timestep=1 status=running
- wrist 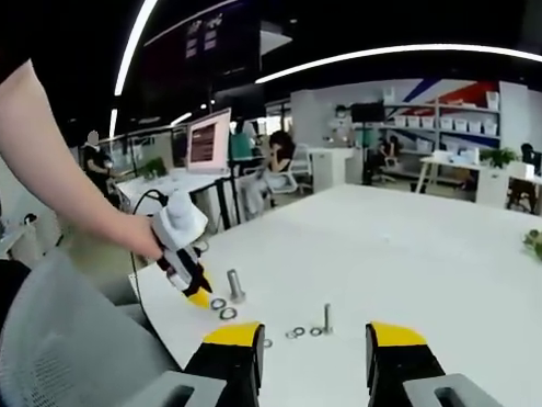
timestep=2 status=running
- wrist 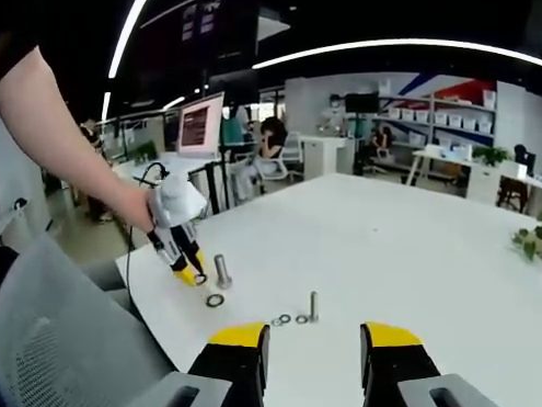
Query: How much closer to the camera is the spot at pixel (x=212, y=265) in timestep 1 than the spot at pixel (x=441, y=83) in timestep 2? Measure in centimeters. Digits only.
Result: 319
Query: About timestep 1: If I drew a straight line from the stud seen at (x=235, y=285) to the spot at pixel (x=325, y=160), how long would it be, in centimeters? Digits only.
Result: 353
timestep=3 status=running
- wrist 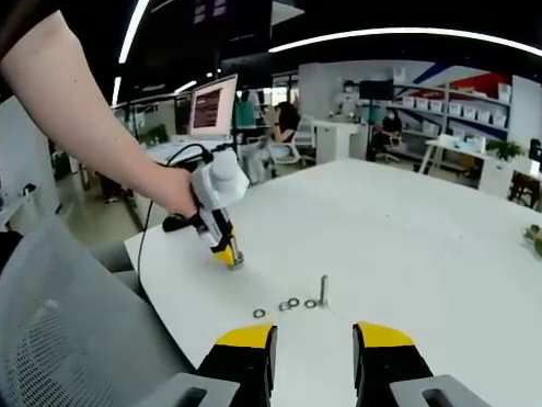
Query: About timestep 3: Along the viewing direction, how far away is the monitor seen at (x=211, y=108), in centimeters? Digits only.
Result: 85
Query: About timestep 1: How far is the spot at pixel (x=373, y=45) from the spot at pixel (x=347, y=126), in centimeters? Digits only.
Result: 210
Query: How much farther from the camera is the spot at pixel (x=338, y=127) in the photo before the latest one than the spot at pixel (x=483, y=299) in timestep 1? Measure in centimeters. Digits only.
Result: 456
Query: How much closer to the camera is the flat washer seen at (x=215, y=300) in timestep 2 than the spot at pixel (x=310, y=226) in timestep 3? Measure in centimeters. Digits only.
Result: 18
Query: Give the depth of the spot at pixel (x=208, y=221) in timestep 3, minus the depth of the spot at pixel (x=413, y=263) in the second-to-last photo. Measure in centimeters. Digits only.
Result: -7
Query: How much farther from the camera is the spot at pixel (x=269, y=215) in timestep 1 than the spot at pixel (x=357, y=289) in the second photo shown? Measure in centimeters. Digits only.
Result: 52
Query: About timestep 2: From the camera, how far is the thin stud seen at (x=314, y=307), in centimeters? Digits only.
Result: 32
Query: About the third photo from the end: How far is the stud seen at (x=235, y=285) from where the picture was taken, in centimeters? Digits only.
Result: 42
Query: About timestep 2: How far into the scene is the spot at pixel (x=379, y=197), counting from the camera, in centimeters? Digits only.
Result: 86
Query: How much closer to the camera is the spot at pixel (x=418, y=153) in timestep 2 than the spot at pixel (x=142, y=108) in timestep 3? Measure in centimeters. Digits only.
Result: 218
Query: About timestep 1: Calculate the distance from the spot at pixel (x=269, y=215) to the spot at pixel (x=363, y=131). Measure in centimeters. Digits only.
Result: 372
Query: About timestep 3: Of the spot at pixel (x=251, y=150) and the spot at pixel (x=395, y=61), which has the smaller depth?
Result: spot at pixel (x=251, y=150)
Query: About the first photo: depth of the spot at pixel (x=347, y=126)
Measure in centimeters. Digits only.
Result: 505
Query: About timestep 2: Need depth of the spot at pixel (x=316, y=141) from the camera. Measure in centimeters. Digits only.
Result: 368
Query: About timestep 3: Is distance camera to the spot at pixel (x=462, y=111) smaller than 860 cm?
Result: Yes.
